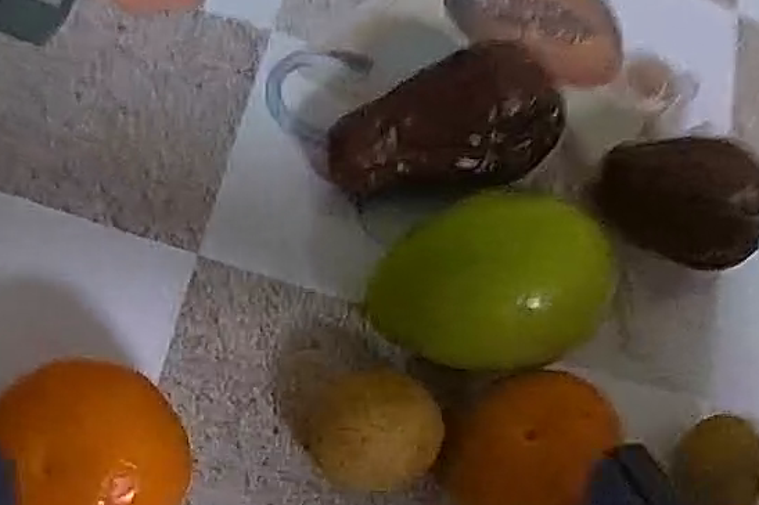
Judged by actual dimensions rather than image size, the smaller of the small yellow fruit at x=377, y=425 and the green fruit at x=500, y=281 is the small yellow fruit.
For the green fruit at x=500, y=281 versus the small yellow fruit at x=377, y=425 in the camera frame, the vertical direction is up.
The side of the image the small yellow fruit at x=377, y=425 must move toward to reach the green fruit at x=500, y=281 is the right.
